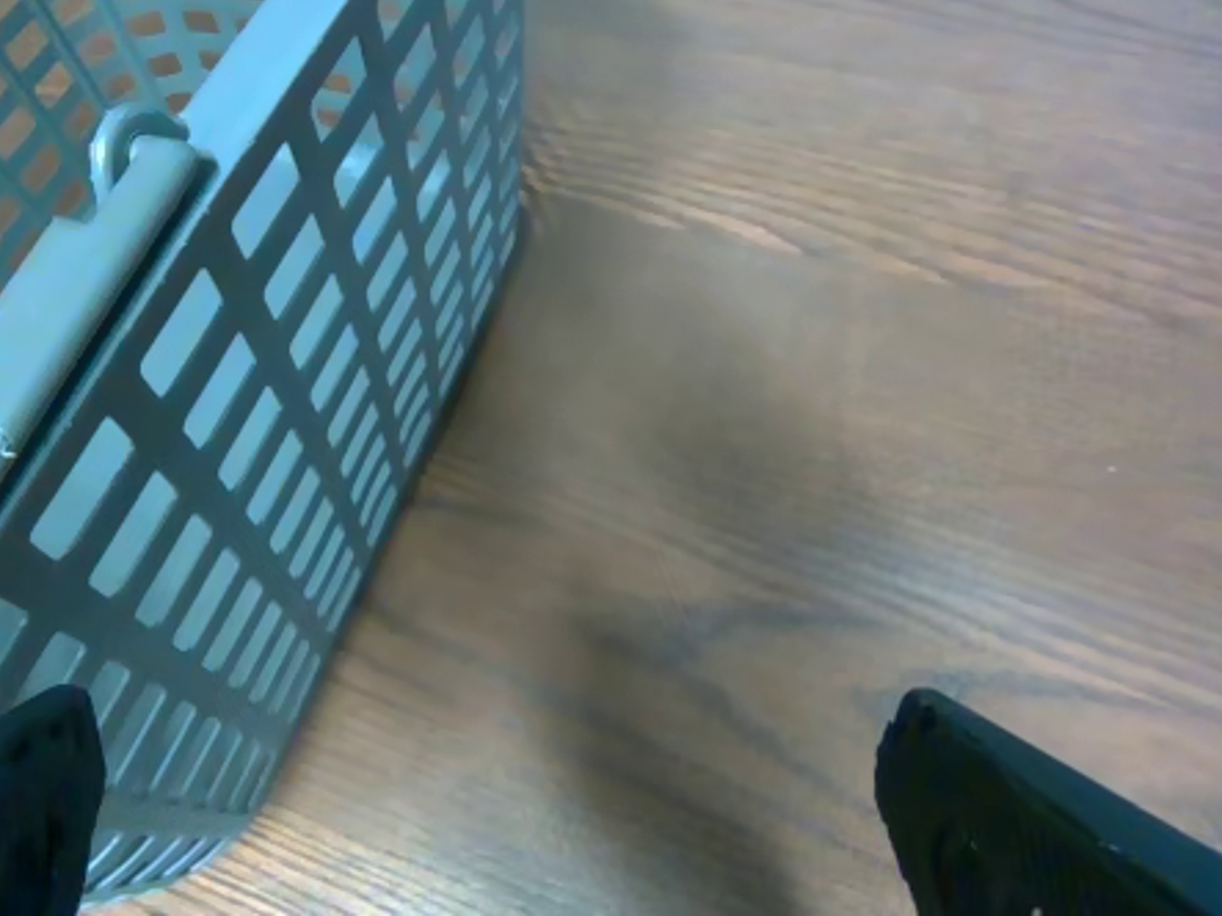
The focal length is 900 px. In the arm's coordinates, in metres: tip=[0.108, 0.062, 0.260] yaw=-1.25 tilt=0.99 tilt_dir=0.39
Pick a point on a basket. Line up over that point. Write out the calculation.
Basket: pixel (15, 442)
Going straight down, the gripper lands at: (555, 888)
Offset right in the image ≈ -0.061 m
Offset up in the image ≈ 0.037 m
Image right, in the arm's axes = (cos(yaw), sin(yaw)) = (cos(-1.25), sin(-1.25)) = (0.315, -0.949)
Image up, in the arm's axes = (-sin(yaw), cos(yaw)) = (0.949, 0.315)
Move = offset right · image right + offset up · image up = -0.061 · (0.315, -0.949) + 0.037 · (0.949, 0.315) = (0.016, 0.070) m
Goal = tip + move = (0.108, 0.062) + (0.016, 0.070) = (0.124, 0.132) m
Length of the move = √(0.016² + 0.070²) = 0.072 m
Lined up before moving (within 0.02 m)? 0.072 ≥ 0.02, so no
